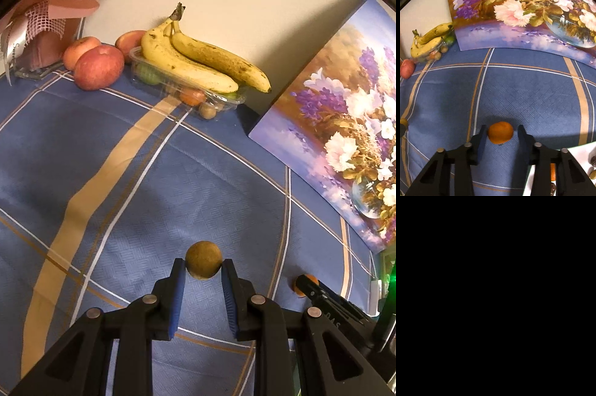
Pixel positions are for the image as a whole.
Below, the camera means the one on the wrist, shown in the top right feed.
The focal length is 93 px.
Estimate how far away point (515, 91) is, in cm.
15.5
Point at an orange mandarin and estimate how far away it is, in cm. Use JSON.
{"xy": [500, 132], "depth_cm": 10.9}
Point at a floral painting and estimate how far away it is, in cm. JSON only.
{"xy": [532, 27], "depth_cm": 14.5}
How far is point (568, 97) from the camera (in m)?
0.142
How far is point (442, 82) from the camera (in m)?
0.179
